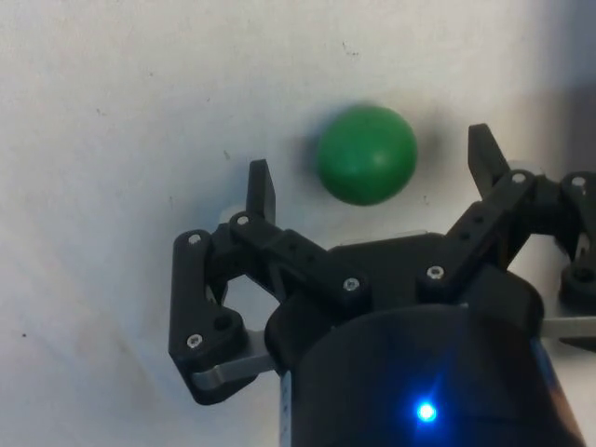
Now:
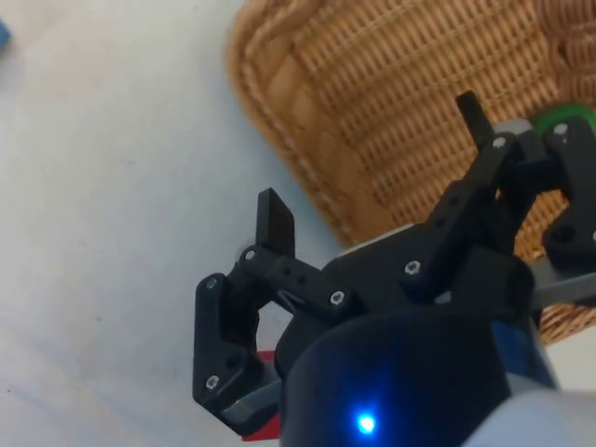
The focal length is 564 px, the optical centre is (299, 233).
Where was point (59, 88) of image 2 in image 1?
out of view
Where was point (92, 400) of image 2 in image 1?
[137, 367]
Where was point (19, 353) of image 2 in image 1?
[66, 289]
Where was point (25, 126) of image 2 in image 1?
out of view
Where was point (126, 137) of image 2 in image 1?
[368, 14]
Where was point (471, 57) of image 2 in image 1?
out of view
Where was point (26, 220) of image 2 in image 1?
[165, 103]
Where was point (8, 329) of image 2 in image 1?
[66, 253]
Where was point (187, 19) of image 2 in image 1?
out of view
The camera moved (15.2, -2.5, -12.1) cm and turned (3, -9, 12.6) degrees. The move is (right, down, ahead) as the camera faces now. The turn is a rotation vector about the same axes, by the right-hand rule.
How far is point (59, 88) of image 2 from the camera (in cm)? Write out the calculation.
Match in image 1: out of view, so can't triangulate
Depth by eye ~ 32.9 cm
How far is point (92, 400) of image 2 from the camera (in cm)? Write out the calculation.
Match in image 1: (137, 367)
Lens distortion: small
Corrected for the turn = (137, 367) rotated by (-3, 9, -12.6) degrees = (263, 417)
Shift in x = 263 - 92 = 171 px
Pixels from centre = 263 - 299 = -36 px
Depth = (focal length * move right - pixels from centre * move ahead) / shift = (564 * 15.2 - (-36) * (-12.1)) / 171 = (8572.8 - 435.6) / 171 = 8137.2 / 171 = 47.6 cm
